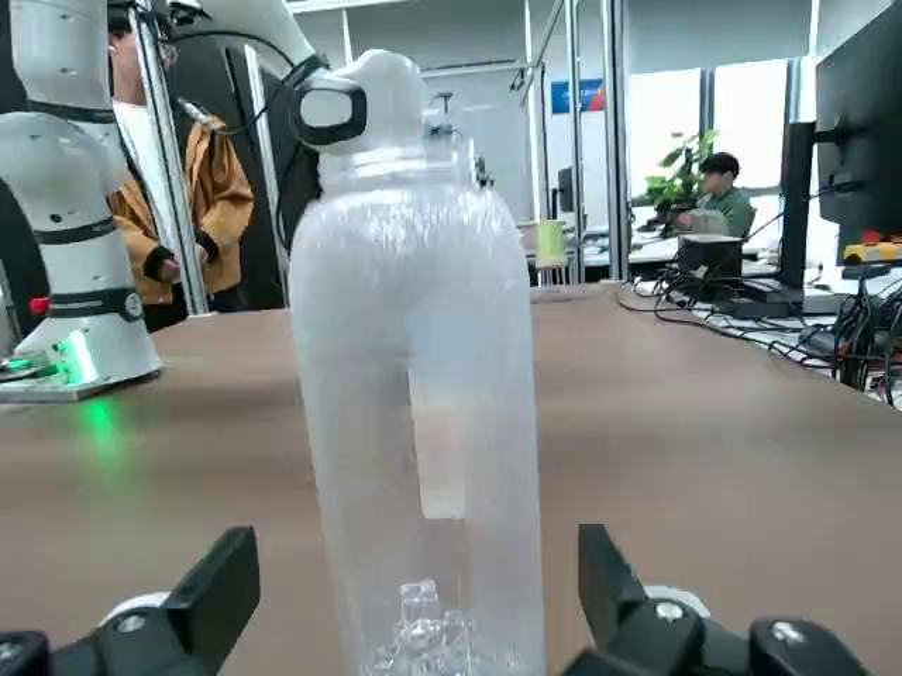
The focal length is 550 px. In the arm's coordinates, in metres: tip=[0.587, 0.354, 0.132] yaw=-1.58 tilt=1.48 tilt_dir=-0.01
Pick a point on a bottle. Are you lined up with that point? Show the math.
Bottle: at (417, 324)
Where the gripper would land if lowered vertically: below the picture
Error right in the picture: about 0.002 m
Error up in the picture: about 0.030 m
Picture right, in the arm's axes = (cos(yaw), sin(yaw)) = (cos(-1.58), sin(-1.58)) = (-0.009, -1.000)
Picture up, in the arm's axes = (-sin(yaw), cos(yaw)) = (1.000, -0.009)
Move = error right * picture right + error up * picture up = 0.002 * (-0.009, -1.000) + 0.030 * (1.000, -0.009) = (0.030, -0.002) m
Target = tip + move = (0.587, 0.354) + (0.030, -0.002) = (0.617, 0.352) m
Length of the move = sqrt(0.030^2 + (-0.002)^2) = 0.030 m
Lined up (within 0.02 m)? 0.030 >= 0.02, so no
